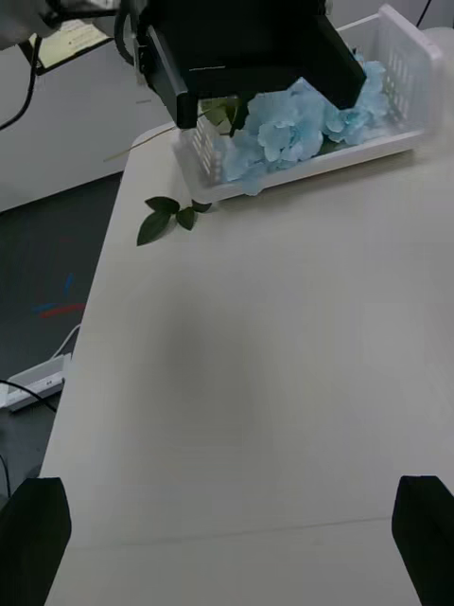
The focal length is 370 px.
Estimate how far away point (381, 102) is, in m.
0.580
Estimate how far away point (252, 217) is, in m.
0.562
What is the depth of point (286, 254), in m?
0.487
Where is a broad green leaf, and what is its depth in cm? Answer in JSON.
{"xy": [153, 225], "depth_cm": 61.9}
